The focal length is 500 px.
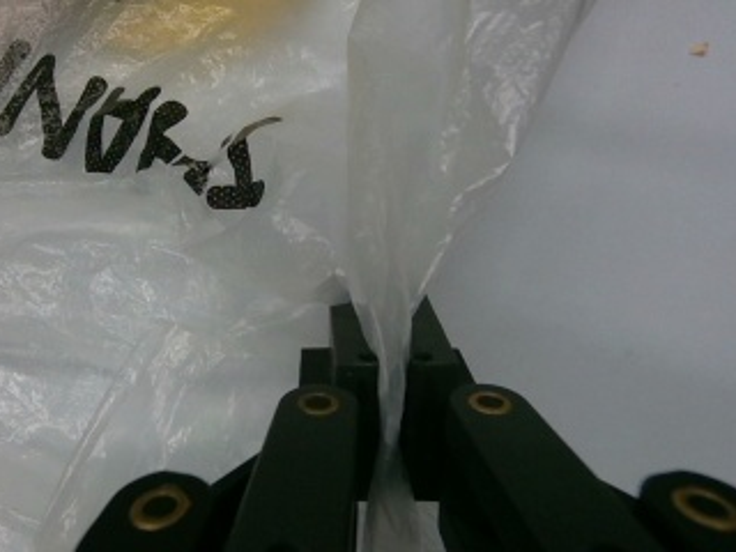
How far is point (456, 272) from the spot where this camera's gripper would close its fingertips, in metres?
0.033

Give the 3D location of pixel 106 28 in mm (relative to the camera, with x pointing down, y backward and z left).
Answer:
(-84, -162, 89)

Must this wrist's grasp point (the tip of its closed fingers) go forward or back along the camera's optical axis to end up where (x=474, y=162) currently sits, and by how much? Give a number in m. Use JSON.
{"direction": "forward", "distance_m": 0.022}

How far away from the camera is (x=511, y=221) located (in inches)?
5.50

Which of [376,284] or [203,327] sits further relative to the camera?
[203,327]

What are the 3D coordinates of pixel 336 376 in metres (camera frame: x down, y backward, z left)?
(0.016, -0.080, 0.005)

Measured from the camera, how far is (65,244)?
0.452ft

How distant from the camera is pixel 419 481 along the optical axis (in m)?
0.078

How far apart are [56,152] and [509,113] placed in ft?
0.459

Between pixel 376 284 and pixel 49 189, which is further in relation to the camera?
pixel 49 189

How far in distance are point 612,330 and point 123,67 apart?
169 millimetres

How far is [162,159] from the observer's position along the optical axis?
15.2cm

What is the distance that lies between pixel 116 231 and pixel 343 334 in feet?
0.302

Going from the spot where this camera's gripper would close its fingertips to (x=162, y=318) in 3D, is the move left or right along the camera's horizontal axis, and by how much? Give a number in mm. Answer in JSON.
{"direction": "left", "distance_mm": 54}

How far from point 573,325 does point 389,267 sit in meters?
0.063

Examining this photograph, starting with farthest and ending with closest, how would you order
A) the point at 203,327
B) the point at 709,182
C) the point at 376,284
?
the point at 709,182 > the point at 203,327 > the point at 376,284

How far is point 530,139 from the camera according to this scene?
149mm

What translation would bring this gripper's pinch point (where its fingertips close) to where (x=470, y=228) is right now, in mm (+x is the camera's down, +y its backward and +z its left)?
(-19, -23, -28)

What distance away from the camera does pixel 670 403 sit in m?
0.134

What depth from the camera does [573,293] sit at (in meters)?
0.143

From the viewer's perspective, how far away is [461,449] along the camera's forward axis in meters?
0.065

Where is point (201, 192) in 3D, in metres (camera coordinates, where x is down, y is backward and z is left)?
(-0.025, -0.146, 0.050)

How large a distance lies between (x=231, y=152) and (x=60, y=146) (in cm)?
5.7

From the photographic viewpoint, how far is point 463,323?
0.464ft

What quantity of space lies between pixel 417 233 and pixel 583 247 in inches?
2.31

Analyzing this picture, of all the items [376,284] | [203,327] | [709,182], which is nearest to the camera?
[376,284]

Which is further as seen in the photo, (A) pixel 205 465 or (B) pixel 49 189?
(B) pixel 49 189
